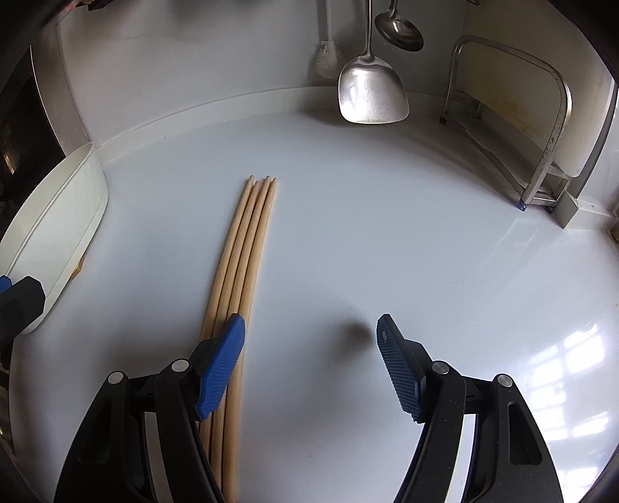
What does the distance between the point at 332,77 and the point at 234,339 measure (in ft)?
1.143

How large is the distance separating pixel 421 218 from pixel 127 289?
240 millimetres

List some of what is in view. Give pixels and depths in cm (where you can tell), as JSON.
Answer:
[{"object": "white brush", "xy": [329, 58]}, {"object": "metal rack", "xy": [542, 128]}, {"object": "steel spatula", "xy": [371, 92], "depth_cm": 22.8}, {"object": "white counter", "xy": [348, 231], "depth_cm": 16.6}]

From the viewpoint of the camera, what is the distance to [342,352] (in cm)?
11.9

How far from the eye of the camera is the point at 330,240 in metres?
0.162

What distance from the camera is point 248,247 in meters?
0.156

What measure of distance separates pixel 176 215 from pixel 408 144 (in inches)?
10.44

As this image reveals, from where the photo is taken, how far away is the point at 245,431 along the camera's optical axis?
0.095 m

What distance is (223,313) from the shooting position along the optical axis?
129mm

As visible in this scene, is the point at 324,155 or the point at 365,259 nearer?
the point at 365,259

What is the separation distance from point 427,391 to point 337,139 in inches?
10.38

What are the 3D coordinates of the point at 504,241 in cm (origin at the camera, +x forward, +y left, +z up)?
(15.5, -16.7, 1.9)

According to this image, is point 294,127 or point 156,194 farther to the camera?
point 294,127

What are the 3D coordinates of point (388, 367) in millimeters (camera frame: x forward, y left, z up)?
(95, -35, -47)

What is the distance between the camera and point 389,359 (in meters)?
0.096

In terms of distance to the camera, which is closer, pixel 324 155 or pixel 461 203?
pixel 461 203

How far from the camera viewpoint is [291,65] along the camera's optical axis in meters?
0.259

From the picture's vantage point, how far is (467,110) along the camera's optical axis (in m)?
0.272
